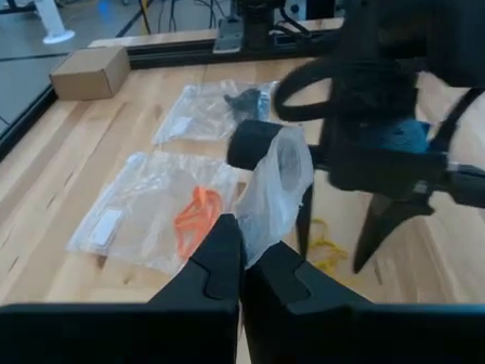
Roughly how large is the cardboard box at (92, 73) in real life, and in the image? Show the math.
True size ≈ 13.6 cm
Edge pixels: (51, 77), (129, 70)
Apparent size = √((129 - 51)² + (77 - 70)²) = 78 px
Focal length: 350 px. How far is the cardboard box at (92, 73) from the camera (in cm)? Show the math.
Distance from the camera = focal length · true size / apparent size = 350 · 13.6 / 78 = 61.0 cm
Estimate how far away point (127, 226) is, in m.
0.375
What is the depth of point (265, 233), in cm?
8.8
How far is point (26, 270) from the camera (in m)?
0.352
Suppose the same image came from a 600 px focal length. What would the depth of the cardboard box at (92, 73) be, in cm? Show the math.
Distance from the camera = focal length · true size / apparent size = 600 · 13.6 / 78 = 104.6 cm
